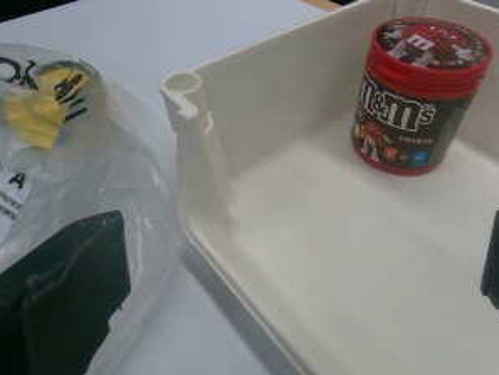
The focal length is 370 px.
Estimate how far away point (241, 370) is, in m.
0.16
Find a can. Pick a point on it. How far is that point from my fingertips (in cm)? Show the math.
Where the fingertips would meet: at (302, 222), depth ≈ 11.2 cm
Can: at (429, 61), depth ≈ 18.3 cm
Forward = object depth - fingertip depth = 18.3 - 11.2 = 7.1 cm
Right of the fingertips ≈ 7.0 cm
Down from the fingertips ≈ -7.7 cm
Distance = sqrt(forward^2 + right^2 + down^2) = sqrt(7.1^2 + 7.0^2 + (-7.7)^2) = 12.6 cm
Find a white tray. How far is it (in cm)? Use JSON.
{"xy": [343, 244], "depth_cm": 20.2}
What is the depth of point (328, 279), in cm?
18.9
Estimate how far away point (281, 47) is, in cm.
19.8
